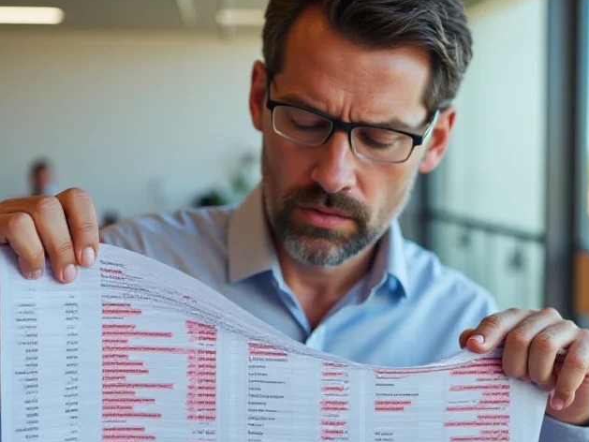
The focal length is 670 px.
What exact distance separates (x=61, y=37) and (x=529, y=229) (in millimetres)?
6891

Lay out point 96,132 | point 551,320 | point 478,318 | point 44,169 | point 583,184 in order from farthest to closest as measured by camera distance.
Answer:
point 96,132
point 44,169
point 583,184
point 478,318
point 551,320

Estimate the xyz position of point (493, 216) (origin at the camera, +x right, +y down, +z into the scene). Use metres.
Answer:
(1.83, -0.04, 6.16)

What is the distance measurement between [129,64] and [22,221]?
29.6 ft

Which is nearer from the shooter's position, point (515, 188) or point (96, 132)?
point (515, 188)

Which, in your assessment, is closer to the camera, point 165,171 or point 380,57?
point 380,57

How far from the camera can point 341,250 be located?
3.77 ft

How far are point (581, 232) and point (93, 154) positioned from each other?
6.84 m

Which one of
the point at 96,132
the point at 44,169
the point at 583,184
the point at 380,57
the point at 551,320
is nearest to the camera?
the point at 551,320

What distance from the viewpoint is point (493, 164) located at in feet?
20.0

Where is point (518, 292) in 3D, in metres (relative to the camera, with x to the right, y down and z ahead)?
(1.85, 0.59, 5.56)

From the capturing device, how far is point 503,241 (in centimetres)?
590

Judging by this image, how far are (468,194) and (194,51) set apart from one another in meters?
4.56

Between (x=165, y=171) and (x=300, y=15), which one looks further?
(x=165, y=171)

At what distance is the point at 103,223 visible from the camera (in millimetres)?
6570

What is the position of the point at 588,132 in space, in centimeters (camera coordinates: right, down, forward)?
(196, -59, 448)

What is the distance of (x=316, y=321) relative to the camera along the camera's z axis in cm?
129

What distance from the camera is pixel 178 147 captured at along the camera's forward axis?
9496 mm

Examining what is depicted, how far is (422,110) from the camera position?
117cm

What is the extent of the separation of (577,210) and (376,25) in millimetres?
3902

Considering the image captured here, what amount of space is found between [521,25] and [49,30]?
6.27 meters

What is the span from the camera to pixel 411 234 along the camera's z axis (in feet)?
27.8

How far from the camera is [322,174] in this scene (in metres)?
1.09
